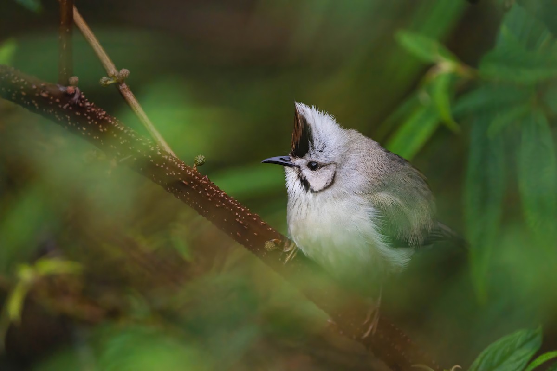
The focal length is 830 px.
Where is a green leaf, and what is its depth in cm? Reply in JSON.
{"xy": [482, 197], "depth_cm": 36.6}
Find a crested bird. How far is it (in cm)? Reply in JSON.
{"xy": [355, 203], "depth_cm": 35.7}
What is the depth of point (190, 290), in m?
0.411
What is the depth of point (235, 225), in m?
0.269
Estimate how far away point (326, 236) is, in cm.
34.2
